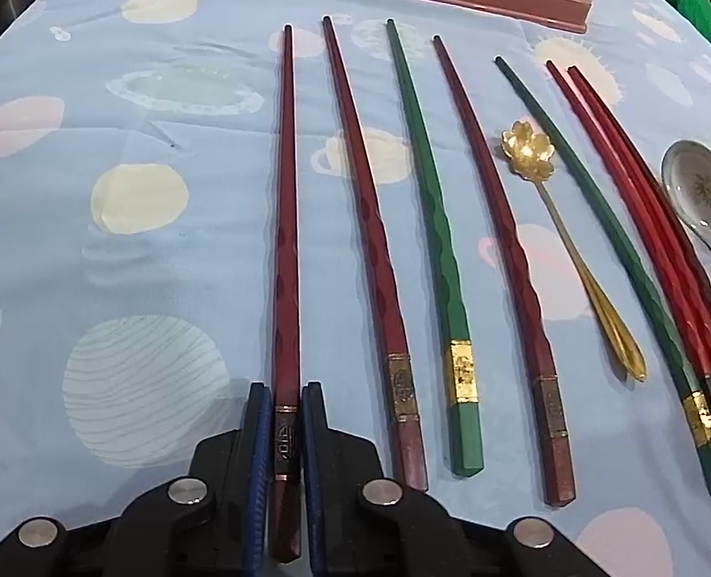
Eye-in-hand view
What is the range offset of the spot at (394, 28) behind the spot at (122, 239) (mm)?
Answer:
99 mm
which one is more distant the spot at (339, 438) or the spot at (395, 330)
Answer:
the spot at (395, 330)
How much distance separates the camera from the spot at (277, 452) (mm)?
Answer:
118 mm
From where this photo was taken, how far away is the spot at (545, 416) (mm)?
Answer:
138 mm
